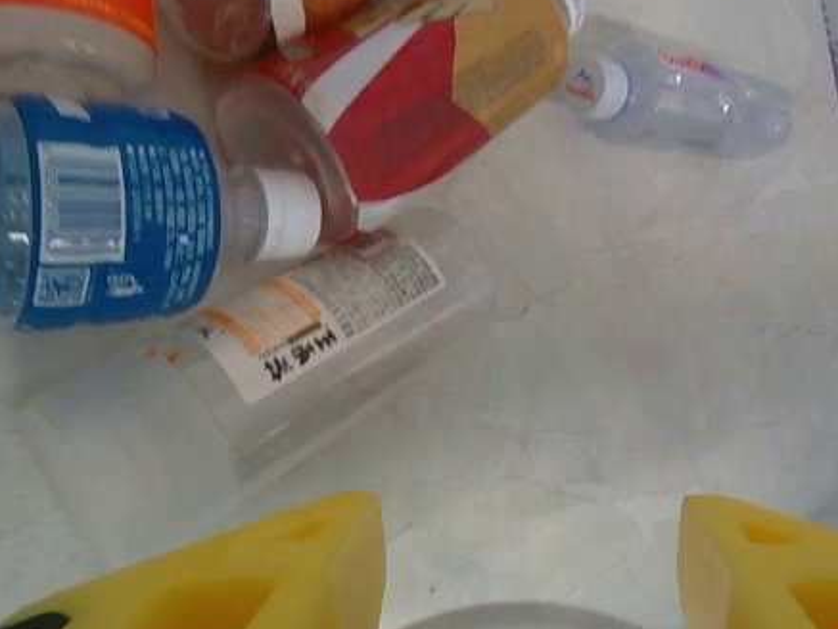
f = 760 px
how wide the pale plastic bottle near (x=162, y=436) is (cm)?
It measures about 5.4 cm.
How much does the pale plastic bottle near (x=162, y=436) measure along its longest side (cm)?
That's around 15.8 cm.
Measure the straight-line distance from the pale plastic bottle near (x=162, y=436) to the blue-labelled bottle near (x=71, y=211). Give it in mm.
Around 63 mm.
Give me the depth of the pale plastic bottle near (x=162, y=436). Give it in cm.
19.9 cm, roughly.
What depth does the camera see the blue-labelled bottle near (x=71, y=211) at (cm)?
Its depth is about 18.4 cm.
